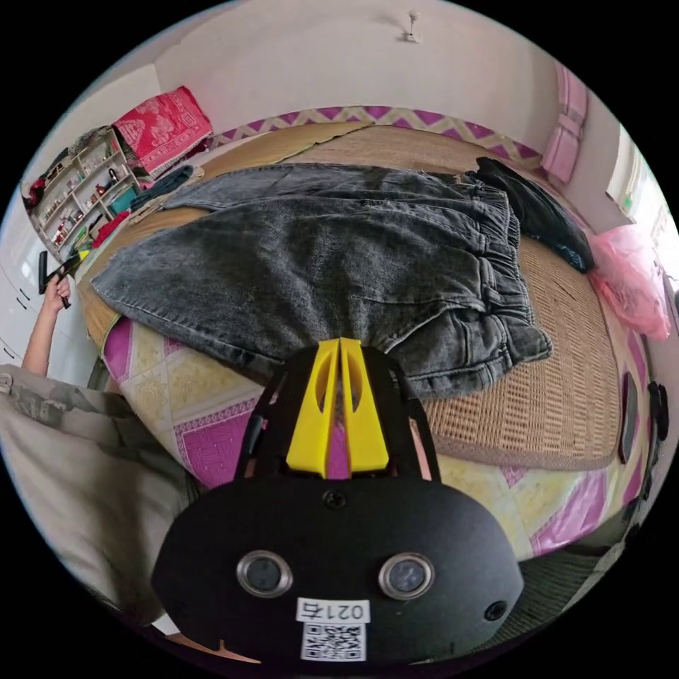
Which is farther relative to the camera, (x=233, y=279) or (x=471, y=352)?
(x=233, y=279)

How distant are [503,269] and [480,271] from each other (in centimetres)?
4.4

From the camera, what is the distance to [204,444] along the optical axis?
15.3 cm

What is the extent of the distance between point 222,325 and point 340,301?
13.4 centimetres

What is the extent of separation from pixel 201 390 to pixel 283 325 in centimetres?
11.3

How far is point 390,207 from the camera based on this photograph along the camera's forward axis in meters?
0.23

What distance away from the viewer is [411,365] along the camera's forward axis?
168mm

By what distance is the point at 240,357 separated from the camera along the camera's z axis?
0.18 metres

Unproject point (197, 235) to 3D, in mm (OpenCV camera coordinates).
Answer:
(-270, -204, 280)

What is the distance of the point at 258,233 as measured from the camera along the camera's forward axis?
0.25m

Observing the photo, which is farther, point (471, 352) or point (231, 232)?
point (231, 232)

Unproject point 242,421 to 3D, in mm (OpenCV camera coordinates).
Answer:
(-93, 69, 163)

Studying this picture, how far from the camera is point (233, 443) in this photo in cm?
15.5

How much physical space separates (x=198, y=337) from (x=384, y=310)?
0.687 feet

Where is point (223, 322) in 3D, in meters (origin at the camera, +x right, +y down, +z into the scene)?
(-0.135, -0.026, 0.201)

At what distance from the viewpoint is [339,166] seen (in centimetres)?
34.9

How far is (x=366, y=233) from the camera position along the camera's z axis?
0.22 metres

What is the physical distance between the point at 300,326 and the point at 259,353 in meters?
0.05

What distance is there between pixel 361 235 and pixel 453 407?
0.21 m

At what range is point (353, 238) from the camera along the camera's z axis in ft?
0.74

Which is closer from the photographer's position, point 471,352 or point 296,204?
point 471,352
